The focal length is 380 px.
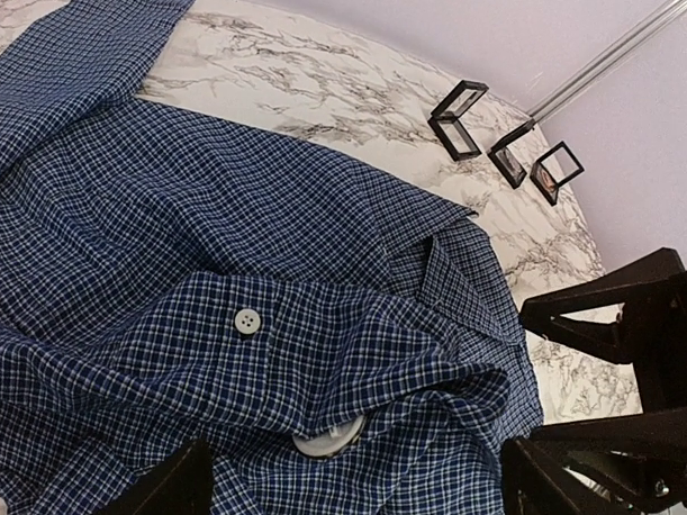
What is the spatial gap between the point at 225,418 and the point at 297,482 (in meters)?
0.063

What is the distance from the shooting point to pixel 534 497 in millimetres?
69

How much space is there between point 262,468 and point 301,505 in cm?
2.9

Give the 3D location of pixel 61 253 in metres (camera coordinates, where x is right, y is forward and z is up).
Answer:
(-0.171, 0.187, 0.003)

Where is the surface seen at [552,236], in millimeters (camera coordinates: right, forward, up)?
(337, 549, 35)

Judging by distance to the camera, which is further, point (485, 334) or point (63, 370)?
point (485, 334)

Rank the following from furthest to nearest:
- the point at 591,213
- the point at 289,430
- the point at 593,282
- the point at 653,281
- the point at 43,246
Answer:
the point at 591,213, the point at 43,246, the point at 289,430, the point at 593,282, the point at 653,281

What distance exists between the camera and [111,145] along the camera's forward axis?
9.38 inches

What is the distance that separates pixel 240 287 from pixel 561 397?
0.412 meters

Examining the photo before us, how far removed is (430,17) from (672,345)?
59.8 centimetres

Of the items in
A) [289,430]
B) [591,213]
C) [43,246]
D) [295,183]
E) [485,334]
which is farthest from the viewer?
[591,213]

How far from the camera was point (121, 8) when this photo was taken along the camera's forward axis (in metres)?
0.293

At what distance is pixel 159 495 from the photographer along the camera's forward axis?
0.065m

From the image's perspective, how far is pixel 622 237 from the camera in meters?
0.644

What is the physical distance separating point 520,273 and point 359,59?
1.177 feet

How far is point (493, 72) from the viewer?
667 millimetres

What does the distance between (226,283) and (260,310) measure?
0.022 metres

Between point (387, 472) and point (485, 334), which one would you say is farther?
point (485, 334)

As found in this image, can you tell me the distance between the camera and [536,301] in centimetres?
14.5

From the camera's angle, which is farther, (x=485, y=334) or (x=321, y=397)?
(x=485, y=334)

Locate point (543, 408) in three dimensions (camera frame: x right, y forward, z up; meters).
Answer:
(0.227, 0.367, -0.172)

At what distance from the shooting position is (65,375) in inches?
4.74

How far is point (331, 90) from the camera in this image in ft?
1.341
